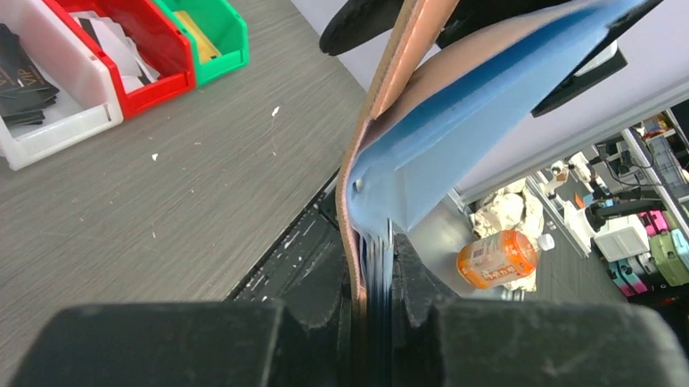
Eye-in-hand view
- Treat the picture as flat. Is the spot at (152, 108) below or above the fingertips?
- The spot at (152, 108) appears above the fingertips in the picture.
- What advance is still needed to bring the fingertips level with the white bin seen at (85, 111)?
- Looks like 251 mm.
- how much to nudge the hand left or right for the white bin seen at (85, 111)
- About 317 mm left.
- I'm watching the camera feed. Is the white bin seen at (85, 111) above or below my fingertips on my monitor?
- In the frame, the white bin seen at (85, 111) is above the fingertips.
